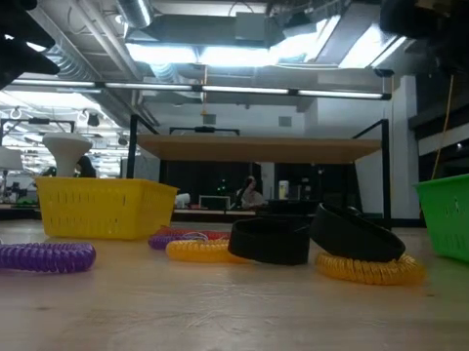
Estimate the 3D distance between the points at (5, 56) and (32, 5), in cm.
9.0
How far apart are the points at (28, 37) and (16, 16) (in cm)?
2.3
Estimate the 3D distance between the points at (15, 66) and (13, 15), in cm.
6.0
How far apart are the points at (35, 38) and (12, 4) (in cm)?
4.2
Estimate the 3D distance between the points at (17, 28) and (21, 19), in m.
0.013
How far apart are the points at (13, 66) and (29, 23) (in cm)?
6.2
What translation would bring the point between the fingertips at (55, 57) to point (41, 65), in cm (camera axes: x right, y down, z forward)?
-2.1, 0.6, 1.0
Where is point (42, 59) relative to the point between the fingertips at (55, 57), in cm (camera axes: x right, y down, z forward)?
-2.3, -0.2, 1.5
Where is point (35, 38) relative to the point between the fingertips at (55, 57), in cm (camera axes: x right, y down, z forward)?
-0.5, -0.9, -2.7
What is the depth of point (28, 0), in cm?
39.6
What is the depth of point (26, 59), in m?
0.364
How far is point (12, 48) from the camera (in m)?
0.368
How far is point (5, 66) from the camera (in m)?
0.363
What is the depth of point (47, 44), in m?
0.333
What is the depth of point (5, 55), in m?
0.361
